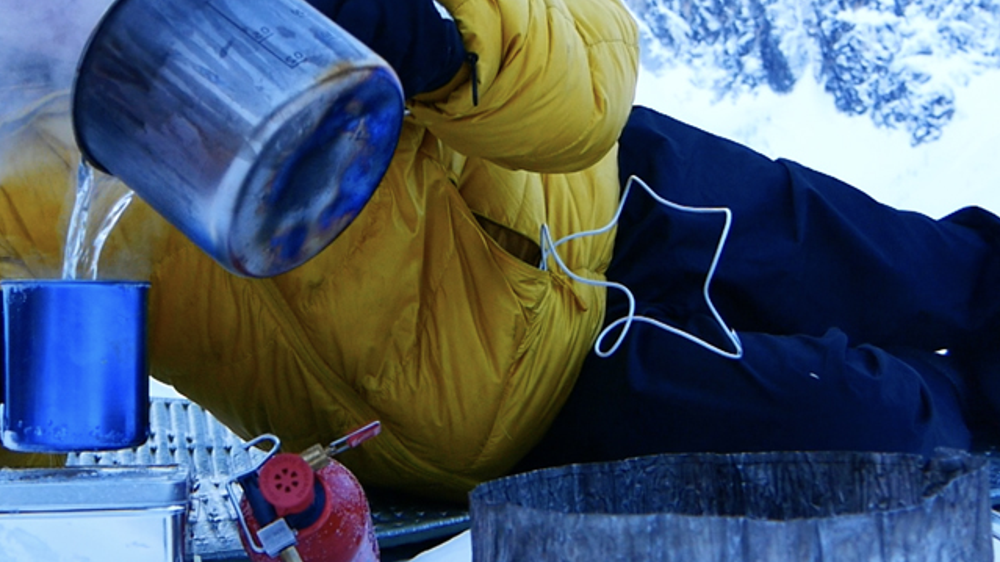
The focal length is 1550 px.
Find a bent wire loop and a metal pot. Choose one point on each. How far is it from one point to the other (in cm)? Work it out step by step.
Bent wire loop: at (607, 284), depth ≈ 107.5 cm
Metal pot: at (235, 110), depth ≈ 70.8 cm
Difference across the image ≈ 22.7 cm
Depth difference = 107.5 - 70.8 = 36.7 cm
Straight-line distance = sqrt(difference across the image^2 + depth difference^2) = sqrt(22.7^2 + 36.7^2) = 43.2 cm
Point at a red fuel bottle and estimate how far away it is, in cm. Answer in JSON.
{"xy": [312, 525], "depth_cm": 88.2}
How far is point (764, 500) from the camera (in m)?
0.816
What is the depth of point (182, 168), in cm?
72.8
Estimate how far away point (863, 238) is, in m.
1.220
